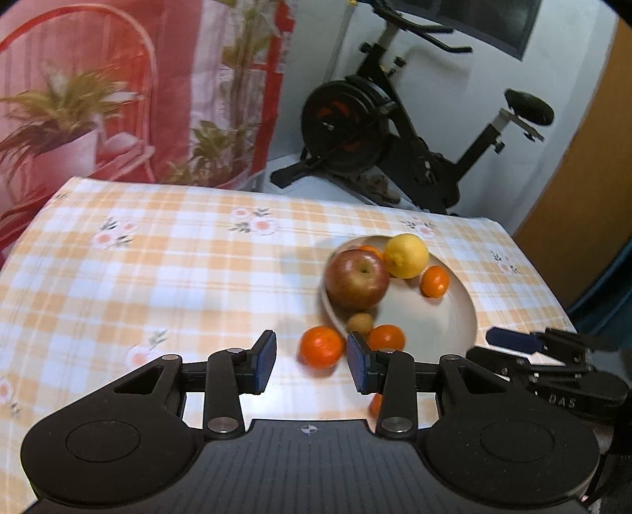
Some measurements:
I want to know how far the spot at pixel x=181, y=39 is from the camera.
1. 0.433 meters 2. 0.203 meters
1
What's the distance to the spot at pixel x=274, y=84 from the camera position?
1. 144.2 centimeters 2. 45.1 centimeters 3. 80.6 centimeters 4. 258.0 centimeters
3
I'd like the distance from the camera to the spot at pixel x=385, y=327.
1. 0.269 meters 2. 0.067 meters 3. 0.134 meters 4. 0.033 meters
1
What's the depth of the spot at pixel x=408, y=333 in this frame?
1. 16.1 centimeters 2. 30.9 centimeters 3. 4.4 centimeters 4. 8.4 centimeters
2
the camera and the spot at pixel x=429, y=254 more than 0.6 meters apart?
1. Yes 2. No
2
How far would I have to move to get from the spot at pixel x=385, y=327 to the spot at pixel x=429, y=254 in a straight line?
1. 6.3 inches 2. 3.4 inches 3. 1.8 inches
1
